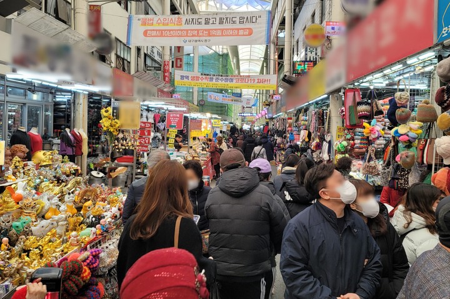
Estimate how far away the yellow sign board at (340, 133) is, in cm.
803.9
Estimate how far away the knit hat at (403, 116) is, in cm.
476.6
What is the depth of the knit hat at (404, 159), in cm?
458.2
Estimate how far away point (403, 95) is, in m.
4.934
